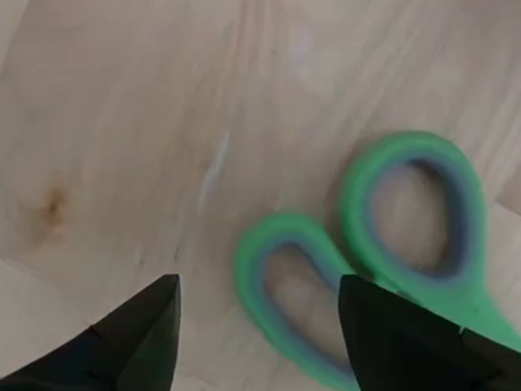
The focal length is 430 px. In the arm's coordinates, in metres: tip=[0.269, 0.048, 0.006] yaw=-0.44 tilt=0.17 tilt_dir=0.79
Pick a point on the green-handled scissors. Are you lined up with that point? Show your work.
Green-handled scissors: pixel (447, 290)
Spot straight below the gripper: (252, 276)
Gap right in the image ≈ 0.056 m
Gap up in the image ≈ -0.004 m
Image right, in the arm's axes = (cos(yaw), sin(yaw)) = (cos(-0.44), sin(-0.44)) = (0.905, -0.426)
Image up, in the arm's axes = (-sin(yaw), cos(yaw)) = (0.426, 0.905)
Move = gap right × image right + gap up × image up = 0.056 × (0.905, -0.426) + (-0.004) × (0.426, 0.905) = (0.049, -0.027) m
Target = tip + move = (0.269, 0.048) + (0.049, -0.027) = (0.318, 0.021) m
Length of the move = √(0.049² + (-0.027)²) = 0.056 m
Lined up (within 0.02 m)? 0.056 ≥ 0.02, so no
